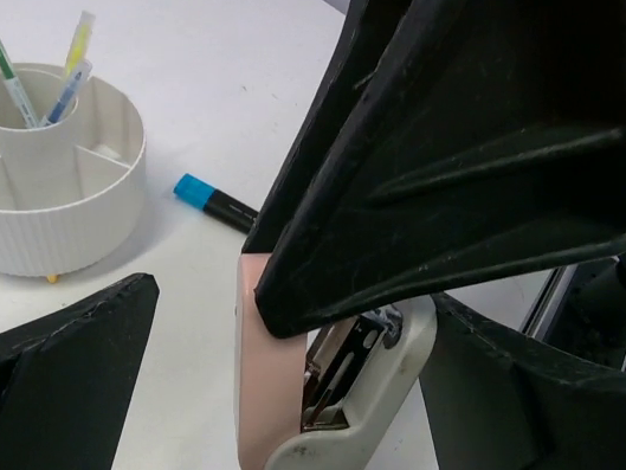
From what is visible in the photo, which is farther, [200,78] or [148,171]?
[200,78]

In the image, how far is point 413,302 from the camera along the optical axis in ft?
0.375

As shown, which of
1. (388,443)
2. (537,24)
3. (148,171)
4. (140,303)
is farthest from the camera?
(148,171)

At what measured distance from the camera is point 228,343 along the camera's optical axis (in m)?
0.352

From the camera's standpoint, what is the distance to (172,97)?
506 millimetres

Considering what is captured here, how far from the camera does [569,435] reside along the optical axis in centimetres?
6.3

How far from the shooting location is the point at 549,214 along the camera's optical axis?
98 millimetres

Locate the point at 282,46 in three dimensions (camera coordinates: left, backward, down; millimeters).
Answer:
(43, -636, -258)

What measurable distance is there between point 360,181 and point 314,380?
0.055m

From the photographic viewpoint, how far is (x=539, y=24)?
8.5 cm

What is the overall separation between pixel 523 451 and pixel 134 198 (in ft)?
1.020

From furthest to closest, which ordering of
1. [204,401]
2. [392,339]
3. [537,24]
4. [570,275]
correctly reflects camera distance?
[570,275] → [204,401] → [392,339] → [537,24]

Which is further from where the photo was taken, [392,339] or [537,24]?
[392,339]

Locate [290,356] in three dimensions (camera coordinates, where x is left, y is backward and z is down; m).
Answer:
(0.005, -0.106, 0.028)

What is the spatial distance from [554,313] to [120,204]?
0.411 meters

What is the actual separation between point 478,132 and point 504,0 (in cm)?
2.3

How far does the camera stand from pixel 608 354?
1.448 ft

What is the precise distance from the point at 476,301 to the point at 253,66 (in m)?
0.386

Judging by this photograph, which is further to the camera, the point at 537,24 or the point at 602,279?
the point at 602,279

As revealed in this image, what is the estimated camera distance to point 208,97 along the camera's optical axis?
0.524 metres

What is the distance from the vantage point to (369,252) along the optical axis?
9.6cm

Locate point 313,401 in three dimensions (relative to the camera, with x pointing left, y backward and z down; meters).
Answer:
(0.000, -0.117, 0.042)

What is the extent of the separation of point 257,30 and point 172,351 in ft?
1.582
